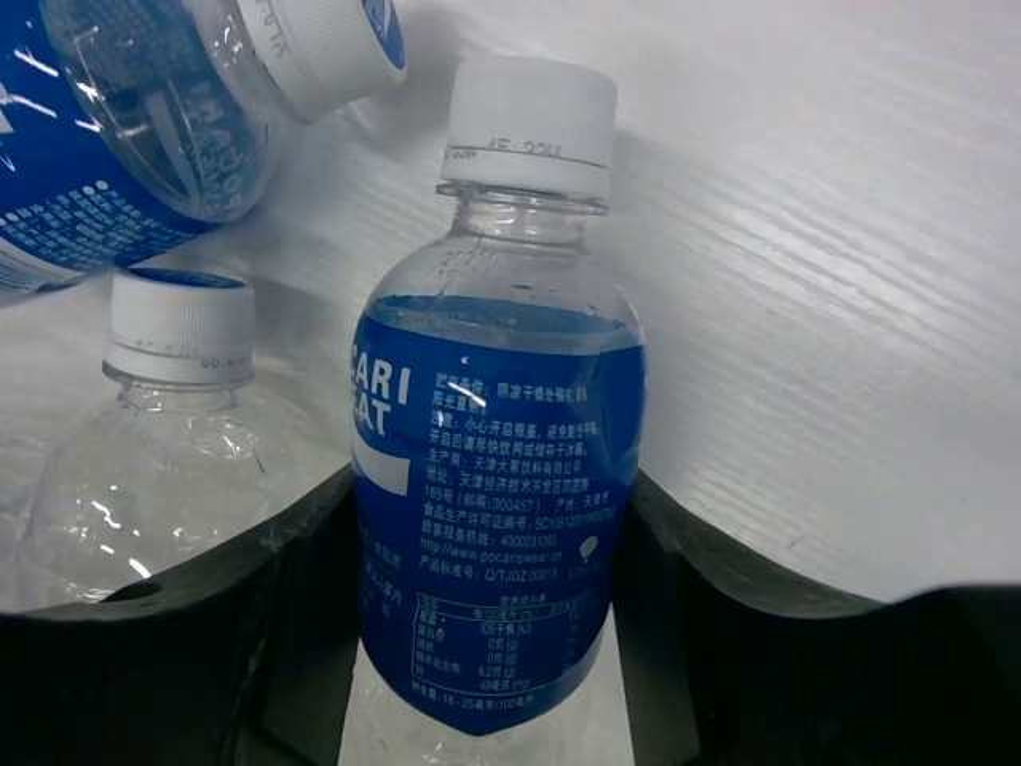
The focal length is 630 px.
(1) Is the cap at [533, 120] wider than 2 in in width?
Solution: nope
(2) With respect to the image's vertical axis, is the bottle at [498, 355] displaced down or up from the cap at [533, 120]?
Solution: down
